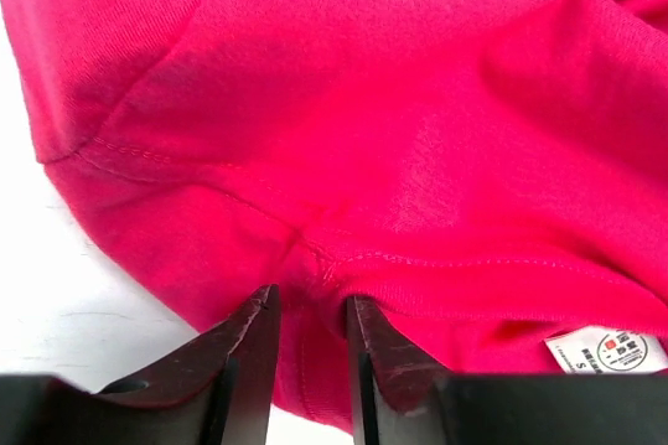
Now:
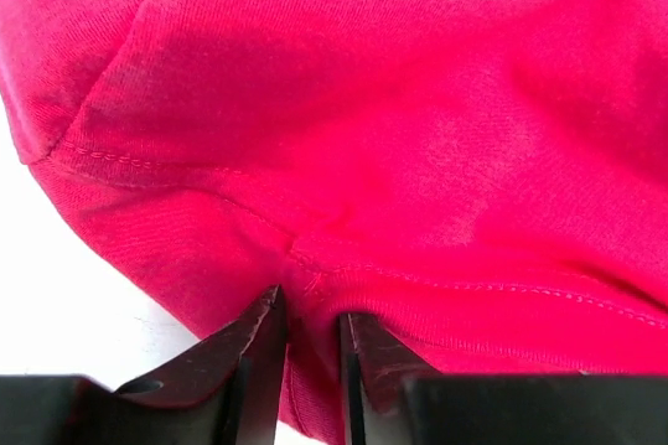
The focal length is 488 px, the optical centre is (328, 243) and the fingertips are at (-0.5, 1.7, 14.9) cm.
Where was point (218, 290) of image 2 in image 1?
[214, 282]
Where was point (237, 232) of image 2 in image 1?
[236, 226]
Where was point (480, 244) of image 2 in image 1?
[466, 224]
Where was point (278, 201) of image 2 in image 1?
[277, 195]
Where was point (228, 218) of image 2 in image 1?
[228, 213]
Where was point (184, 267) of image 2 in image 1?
[180, 260]
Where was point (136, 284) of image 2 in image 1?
[138, 278]
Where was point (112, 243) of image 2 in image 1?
[120, 238]
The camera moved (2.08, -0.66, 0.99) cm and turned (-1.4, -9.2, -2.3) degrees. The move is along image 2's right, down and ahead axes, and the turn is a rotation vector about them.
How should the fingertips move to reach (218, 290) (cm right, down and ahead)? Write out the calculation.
Match in image 1: (214, 282)
Lens distortion: small
With the camera's turn undone = (214, 282) rotated by (1.4, 9.2, 2.3) degrees = (293, 266)
Disparity in x = 293 - 218 = 75 px
Pixels from centre = 293 - 328 = -35 px
Depth = (focal length × move right - pixels from centre × move ahead) / disparity = (488 × 2.08 - (-35) × 0.99) / 75 = (1015.04 - (-34.65)) / 75 = 1049.69 / 75 = 14.0 cm
Right of the camera = (x - centre x) × depth / focal length = (218 - 328) × 14.0 / 488 = -3.2 cm
Down from the camera = (y - centre y) × depth / focal length = (290 - 243) × 14.0 / 488 = 1.3 cm
From the fingertips = (right, down, depth) - fingertips = (-3.2, 1.3, 14.0) - (-0.5, 1.7, 14.9) = (-2.7, -0.4, -0.9) cm
Between the fingers? maybe
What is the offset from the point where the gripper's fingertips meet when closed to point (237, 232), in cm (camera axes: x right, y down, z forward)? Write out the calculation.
Match in image 1: (236, 226)
Lens distortion: small
With the camera's turn undone = (236, 226) rotated by (1.4, 9.2, 2.3) degrees = (316, 212)
Disparity in x = 316 - 237 = 79 px
Pixels from centre = 316 - 328 = -12 px
Depth = (focal length × move right - pixels from centre × move ahead) / disparity = (488 × 2.08 - (-12) × 0.99) / 79 = (1015.04 - (-11.88)) / 79 = 1026.92 / 79 = 13.0 cm
Right of the camera = (x - centre x) × depth / focal length = (237 - 328) × 13.0 / 488 = -2.4 cm
Down from the camera = (y - centre y) × depth / focal length = (232 - 243) × 13.0 / 488 = -0.3 cm
From the fingertips = (right, down, depth) - fingertips = (-2.4, -0.3, 13.0) - (-0.5, 1.7, 14.9) = (-1.9, -2.0, -1.9) cm
Between the fingers? no
